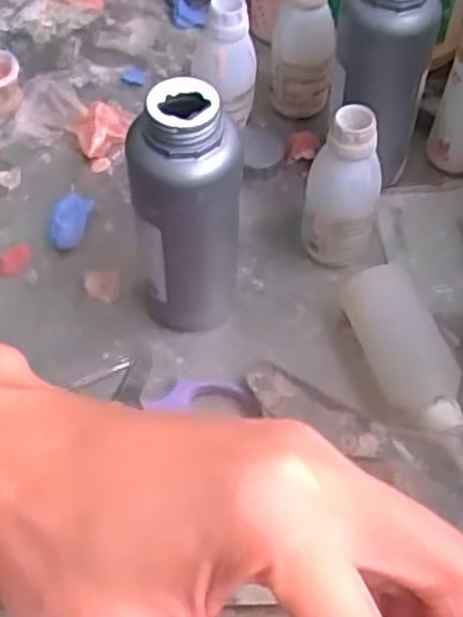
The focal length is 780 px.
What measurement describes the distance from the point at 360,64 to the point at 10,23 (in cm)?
39.5

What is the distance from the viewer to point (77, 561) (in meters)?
0.18

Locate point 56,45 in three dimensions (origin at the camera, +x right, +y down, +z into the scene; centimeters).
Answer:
(-16.7, -25.1, 73.0)

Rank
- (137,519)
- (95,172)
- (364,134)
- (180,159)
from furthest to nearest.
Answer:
(95,172), (364,134), (180,159), (137,519)

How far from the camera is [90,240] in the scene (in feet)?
1.97

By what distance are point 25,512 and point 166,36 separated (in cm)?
64.6

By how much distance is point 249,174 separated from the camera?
0.62 meters

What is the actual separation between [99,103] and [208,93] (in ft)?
0.86

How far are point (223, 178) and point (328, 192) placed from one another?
0.11 m

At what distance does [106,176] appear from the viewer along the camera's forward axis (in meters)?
0.63

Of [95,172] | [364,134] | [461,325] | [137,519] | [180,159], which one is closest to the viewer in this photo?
[137,519]

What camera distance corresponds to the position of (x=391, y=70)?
0.51 metres

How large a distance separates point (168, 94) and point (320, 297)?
0.22m

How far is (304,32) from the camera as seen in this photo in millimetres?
609

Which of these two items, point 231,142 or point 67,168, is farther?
point 67,168

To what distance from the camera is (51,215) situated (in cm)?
59.8

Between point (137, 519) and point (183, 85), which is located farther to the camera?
point (183, 85)

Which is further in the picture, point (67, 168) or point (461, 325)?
point (67, 168)

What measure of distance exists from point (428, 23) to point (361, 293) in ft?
0.61

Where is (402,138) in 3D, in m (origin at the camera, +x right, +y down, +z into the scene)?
(0.129, -0.129, 0.579)

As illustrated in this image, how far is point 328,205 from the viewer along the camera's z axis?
52.3 cm

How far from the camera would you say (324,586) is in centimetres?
16.9

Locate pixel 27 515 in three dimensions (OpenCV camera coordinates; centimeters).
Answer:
(-4.6, 4.7, 18.3)
